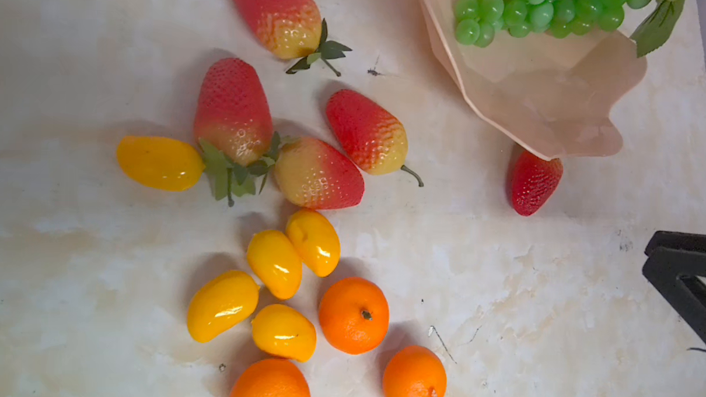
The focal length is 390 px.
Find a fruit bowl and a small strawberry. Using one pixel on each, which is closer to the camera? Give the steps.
Fruit bowl: at (542, 86), depth ≈ 35.0 cm
Small strawberry: at (367, 130), depth ≈ 24.0 cm
Comparison: 24.0 < 35.0
Answer: small strawberry
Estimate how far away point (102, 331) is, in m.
0.187
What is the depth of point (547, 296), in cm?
34.5
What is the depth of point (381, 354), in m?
0.260
